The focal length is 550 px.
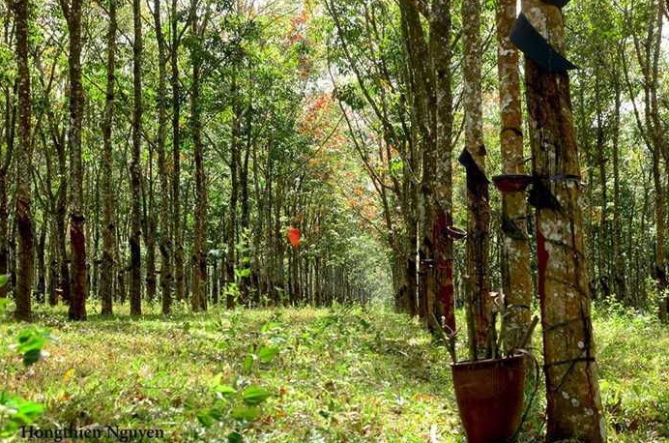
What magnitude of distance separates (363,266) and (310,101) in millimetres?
44818

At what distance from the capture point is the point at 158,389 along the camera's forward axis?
195 inches

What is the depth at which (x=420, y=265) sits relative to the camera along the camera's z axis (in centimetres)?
1381

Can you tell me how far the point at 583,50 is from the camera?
62.2ft

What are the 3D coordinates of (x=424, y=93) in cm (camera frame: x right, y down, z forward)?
(210, -298, 1291)

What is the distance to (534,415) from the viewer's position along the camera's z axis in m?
5.58

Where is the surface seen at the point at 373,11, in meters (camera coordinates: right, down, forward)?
(1.16, -6.22, 16.42)

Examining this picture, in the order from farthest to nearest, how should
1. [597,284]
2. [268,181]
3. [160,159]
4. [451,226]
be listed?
[597,284] → [268,181] → [160,159] → [451,226]

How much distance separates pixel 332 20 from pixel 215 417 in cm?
1517

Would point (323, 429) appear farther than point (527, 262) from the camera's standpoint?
No

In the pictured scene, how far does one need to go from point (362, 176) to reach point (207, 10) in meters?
17.0

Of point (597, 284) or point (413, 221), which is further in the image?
point (597, 284)

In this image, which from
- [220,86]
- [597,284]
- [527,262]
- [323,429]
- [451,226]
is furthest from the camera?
[597,284]

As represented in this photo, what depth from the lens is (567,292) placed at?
4.20 metres

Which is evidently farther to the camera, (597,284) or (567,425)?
(597,284)

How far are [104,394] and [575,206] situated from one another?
4081 mm

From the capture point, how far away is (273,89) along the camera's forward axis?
2073cm

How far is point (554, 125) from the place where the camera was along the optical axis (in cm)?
429

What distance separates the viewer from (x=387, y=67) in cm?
1834

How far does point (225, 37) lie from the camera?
71.1 ft

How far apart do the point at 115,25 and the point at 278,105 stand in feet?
25.1

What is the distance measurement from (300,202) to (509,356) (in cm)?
3052

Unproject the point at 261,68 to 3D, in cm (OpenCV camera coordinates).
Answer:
(-247, -518, 1876)
